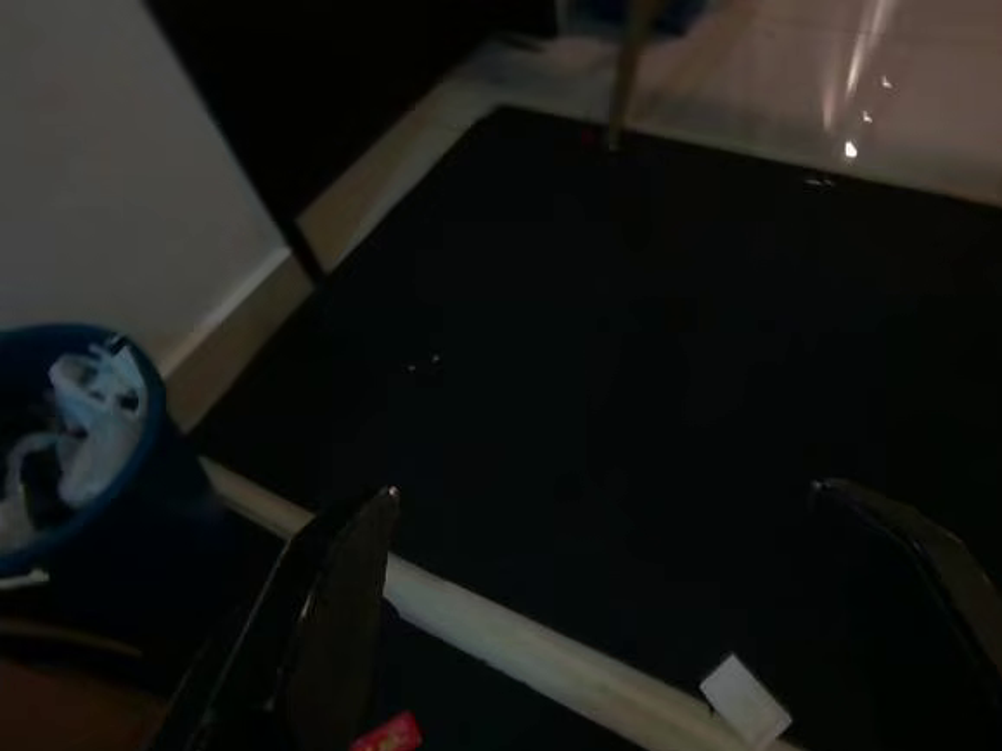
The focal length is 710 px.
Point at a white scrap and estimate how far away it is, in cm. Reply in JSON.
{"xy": [746, 696], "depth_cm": 74.7}
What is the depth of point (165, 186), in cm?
92.7
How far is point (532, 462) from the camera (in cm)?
95.4
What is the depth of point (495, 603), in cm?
85.3
